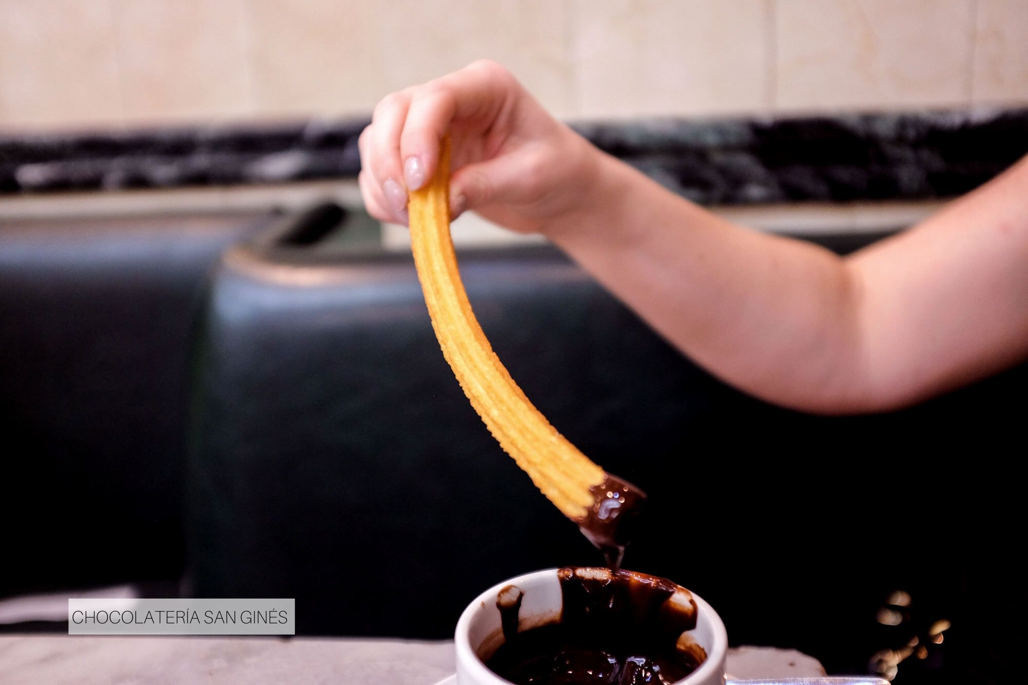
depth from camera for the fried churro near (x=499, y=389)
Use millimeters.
About 452 mm.
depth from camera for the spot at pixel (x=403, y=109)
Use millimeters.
About 544 mm.
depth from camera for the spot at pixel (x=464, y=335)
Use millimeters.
About 475 mm.
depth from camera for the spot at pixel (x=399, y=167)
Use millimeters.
About 538 mm.
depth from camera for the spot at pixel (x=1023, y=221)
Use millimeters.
About 669 mm.
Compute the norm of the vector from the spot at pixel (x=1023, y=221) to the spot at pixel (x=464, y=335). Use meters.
About 0.377 m.
